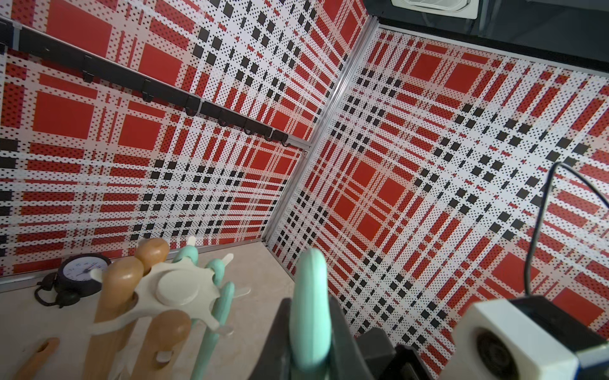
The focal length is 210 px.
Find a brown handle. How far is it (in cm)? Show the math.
Position in the image: (168, 333)
Edges: (144, 340), (178, 354)
Size in the image = sqrt((178 - 144)^2 + (354 - 340)^2) = 37 px
Real size ≈ 2.0 cm
Depth = focal length * real size / size in the image = 210 * 2.0 / 37 = 11.4 cm
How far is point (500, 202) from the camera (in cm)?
56.8
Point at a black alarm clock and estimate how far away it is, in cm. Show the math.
Position in the image: (73, 282)
Edges: (63, 262), (81, 297)
Size in the image = sqrt((81 - 63)^2 + (297 - 262)^2) = 39 px
Real size ≈ 8.4 cm
Depth = focal length * real size / size in the image = 210 * 8.4 / 39 = 45.2 cm
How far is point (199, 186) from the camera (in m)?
0.669
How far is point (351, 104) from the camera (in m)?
0.826
